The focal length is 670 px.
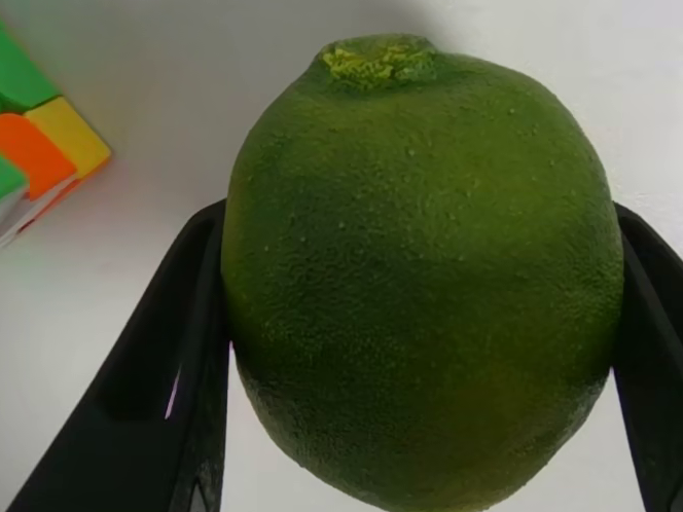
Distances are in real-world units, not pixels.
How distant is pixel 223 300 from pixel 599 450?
0.136 m

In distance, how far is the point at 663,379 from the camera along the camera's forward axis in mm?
91

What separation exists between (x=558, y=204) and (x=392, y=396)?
0.115 feet

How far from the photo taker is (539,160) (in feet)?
0.302

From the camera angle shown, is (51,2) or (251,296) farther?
(51,2)

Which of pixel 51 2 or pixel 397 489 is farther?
pixel 51 2

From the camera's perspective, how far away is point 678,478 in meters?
0.088

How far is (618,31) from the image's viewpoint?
0.467 ft

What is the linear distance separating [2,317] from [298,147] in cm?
14.7

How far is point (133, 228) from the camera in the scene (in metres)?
0.180

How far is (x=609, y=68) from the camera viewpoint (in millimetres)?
146

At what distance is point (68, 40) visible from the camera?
156 mm

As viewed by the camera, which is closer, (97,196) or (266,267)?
(266,267)

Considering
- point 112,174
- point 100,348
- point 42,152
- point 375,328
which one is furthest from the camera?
point 100,348

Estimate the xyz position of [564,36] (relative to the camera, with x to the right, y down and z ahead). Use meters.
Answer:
(0.049, -0.049, 0.144)

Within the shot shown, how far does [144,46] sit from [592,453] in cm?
16.5

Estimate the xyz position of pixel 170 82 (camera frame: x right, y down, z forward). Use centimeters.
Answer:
(-4.1, -4.2, 15.9)

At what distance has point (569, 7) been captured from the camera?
0.463ft

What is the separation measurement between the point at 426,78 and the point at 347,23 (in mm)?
55

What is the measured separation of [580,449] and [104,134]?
0.518 feet

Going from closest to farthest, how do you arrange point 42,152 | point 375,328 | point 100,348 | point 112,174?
point 375,328, point 42,152, point 112,174, point 100,348

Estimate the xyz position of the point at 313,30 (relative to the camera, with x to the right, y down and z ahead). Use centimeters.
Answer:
(-0.6, -5.1, 14.8)

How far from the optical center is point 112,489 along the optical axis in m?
0.074
